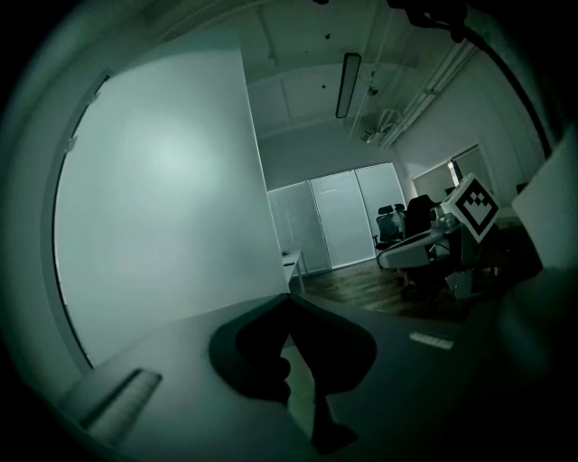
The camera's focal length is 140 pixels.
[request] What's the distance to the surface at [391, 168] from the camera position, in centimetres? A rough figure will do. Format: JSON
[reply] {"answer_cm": 292}
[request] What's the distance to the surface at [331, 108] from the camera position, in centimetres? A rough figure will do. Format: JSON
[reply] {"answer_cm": 235}
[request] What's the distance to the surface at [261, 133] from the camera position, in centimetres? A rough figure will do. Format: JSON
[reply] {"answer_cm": 286}
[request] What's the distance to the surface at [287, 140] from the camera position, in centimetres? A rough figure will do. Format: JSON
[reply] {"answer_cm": 314}
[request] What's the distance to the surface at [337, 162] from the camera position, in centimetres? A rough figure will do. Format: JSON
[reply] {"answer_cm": 304}
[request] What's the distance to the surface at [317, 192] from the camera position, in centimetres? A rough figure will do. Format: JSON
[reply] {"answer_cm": 319}
